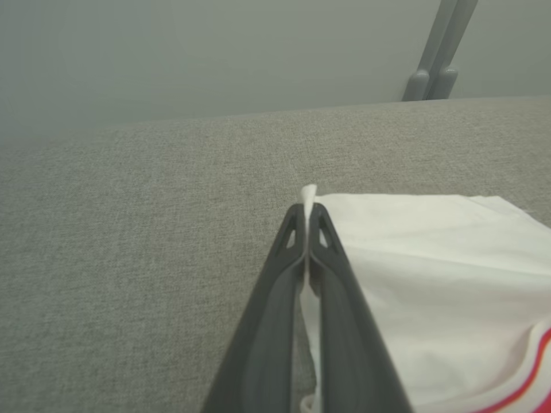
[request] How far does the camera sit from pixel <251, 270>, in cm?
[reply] about 14.0 cm
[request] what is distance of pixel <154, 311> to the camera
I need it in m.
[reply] about 0.132 m
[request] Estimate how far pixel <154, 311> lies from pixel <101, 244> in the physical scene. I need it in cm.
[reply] about 5.3 cm
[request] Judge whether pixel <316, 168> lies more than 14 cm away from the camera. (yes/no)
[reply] yes
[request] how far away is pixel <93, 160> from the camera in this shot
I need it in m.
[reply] about 0.201 m
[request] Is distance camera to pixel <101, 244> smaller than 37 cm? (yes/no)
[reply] yes
